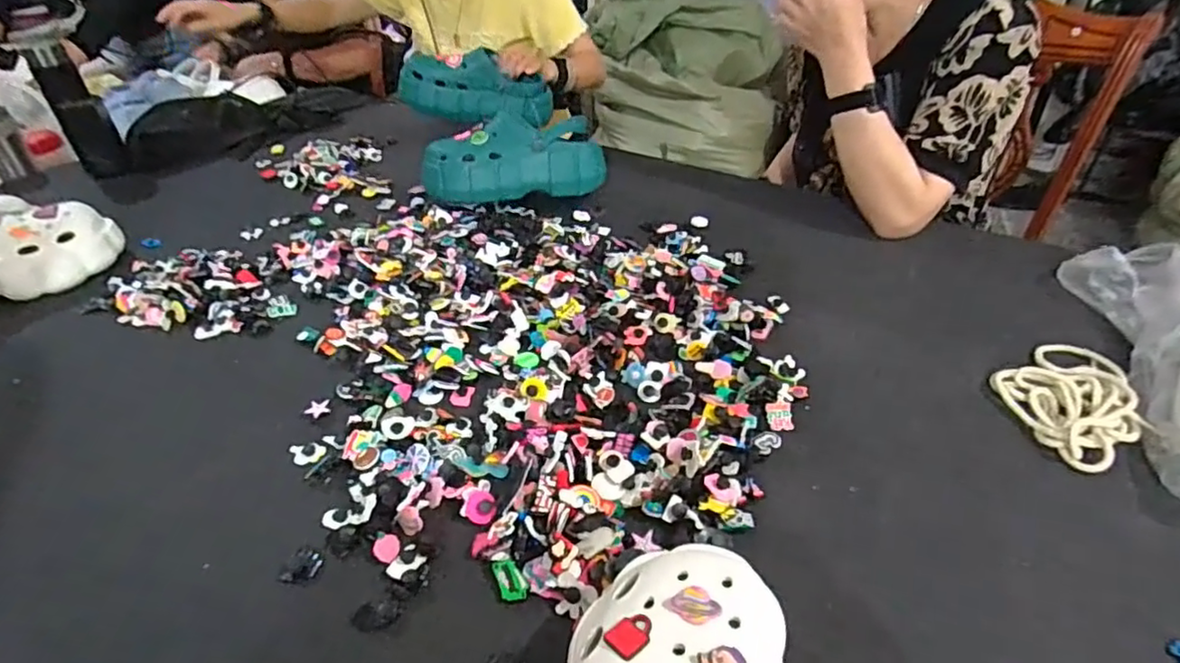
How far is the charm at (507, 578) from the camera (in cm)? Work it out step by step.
Edges: (503, 559), (518, 602)
Actual size: about 3.3 cm
Size in pixels = sqrt((518 - 503)^2 + (602 - 559)^2) = 46 px
Focal length: about 610 px
Distance = focal length * actual size / size in pixels = 610 * 3.3 / 46 = 43.8 cm
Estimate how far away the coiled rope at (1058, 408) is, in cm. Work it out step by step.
Edges: (1011, 367), (1104, 472)
Actual size: about 12.8 cm
Size in pixels = sqrt((1104 - 1011)^2 + (472 - 367)^2) = 140 px
Distance = focal length * actual size / size in pixels = 610 * 12.8 / 140 = 55.8 cm
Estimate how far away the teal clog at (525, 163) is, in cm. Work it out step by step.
Edges: (422, 164), (602, 150)
Actual size: about 26.6 cm
Size in pixels = sqrt((602 - 422)^2 + (164 - 150)^2) = 181 px
Distance = focal length * actual size / size in pixels = 610 * 26.6 / 181 = 89.6 cm
